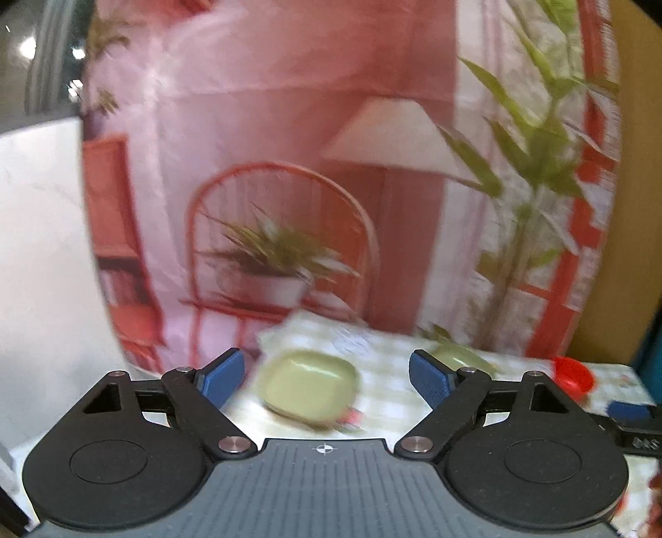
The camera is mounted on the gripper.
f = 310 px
> How much farther from the viewer is pixel (375, 122) than pixel (280, 486)?
A: 43.0 cm
B: 79.3 cm
A
> Tell me the distance from the camera to pixel (444, 380).
A: 10.5 cm
B: 6.9 cm
C: 4.5 cm
A
> Tell me the distance from the viewpoint to pixel (229, 318).
A: 76.2 cm
B: 108.2 cm
C: 53.6 cm
A
> Depth to pixel (235, 153), please.
A: 53.4 cm
B: 77.3 cm
A
> I'd like the distance from the camera to pixel (500, 274).
A: 35.2 cm
B: 57.6 cm
B
> Would you say pixel (81, 139) sits under 100 cm away from the camera?
A: No
B: Yes
B
> Tell me how far it is between pixel (280, 486) and pixel (444, 380).
A: 7.8 cm
B: 5.5 cm
A
> What's the spatial distance between pixel (375, 122) and pixel (500, 274)?
A: 139.0 cm
B: 39.4 cm
C: 74.0 cm
D: 21.0 cm
B
